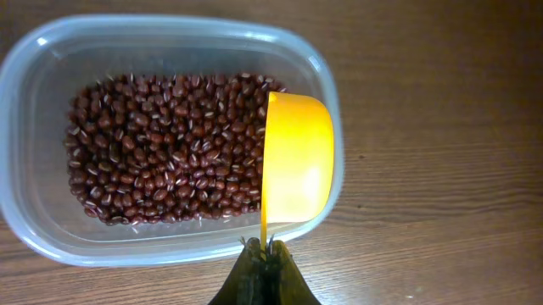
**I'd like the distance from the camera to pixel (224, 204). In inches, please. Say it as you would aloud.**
Six inches

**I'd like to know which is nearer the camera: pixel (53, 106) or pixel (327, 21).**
Pixel (53, 106)

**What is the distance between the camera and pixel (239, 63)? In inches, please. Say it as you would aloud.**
Seven inches

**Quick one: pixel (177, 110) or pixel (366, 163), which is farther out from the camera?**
Pixel (366, 163)

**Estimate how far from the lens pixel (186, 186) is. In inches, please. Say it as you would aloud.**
Six inches

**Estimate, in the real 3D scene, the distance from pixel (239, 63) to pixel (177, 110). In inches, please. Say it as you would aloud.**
Two inches

